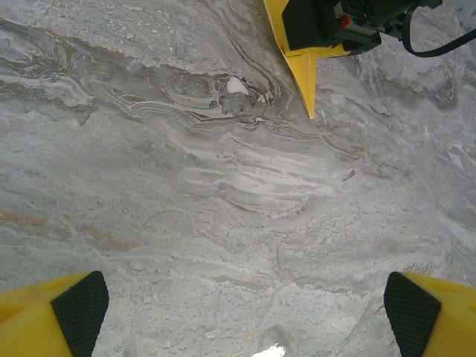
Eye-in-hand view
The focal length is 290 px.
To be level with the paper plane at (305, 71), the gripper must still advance 24.7 cm.
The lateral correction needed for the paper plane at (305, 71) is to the right.
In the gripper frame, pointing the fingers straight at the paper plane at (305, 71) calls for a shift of 6.1 cm right and 4.3 cm up.
